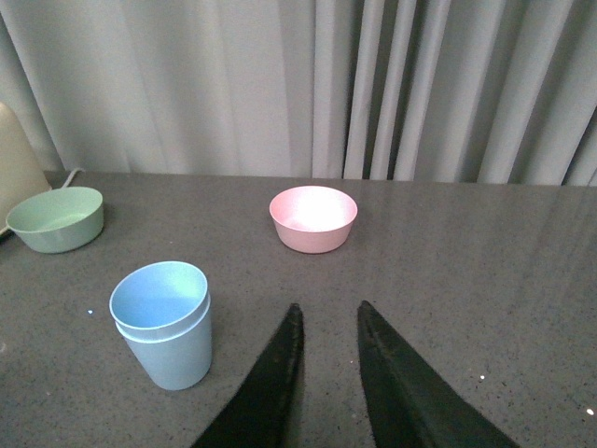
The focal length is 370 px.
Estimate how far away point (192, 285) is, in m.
0.335
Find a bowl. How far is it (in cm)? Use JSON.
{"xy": [313, 217], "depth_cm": 56.0}
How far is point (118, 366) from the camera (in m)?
0.351
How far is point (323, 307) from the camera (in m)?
0.416
